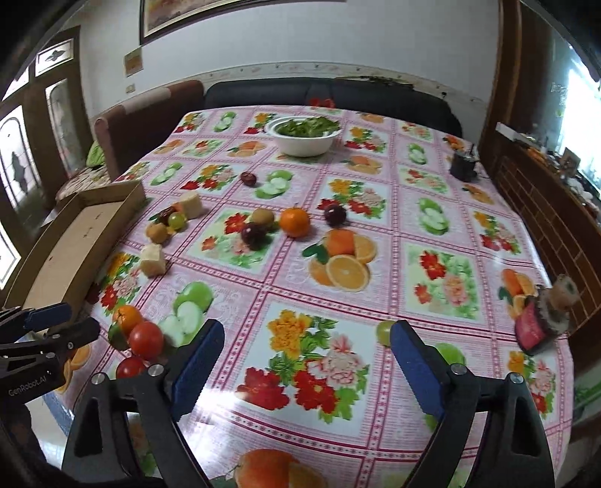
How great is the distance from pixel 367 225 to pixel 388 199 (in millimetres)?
78

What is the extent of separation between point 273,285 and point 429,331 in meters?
0.157

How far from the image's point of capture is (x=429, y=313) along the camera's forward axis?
201mm

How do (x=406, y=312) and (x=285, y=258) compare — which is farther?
(x=285, y=258)

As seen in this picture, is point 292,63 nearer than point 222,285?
No

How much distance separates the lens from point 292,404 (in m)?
0.145

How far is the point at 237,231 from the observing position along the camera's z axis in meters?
0.276

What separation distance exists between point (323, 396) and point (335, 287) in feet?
0.346

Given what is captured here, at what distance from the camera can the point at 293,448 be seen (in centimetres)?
12.0

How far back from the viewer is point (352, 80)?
1209mm

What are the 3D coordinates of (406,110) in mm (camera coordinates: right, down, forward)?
(638, -944, 1155)

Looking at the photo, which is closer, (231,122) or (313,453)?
(313,453)

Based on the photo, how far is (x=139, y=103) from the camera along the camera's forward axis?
925 mm

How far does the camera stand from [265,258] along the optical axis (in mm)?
247

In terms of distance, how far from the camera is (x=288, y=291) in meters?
0.219

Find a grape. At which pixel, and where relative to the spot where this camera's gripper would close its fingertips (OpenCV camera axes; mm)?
(384,332), offset (65, 26, 52)

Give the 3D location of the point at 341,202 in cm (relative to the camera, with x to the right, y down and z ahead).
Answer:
(5.0, -7.9, 32.0)

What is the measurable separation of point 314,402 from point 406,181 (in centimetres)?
37.2
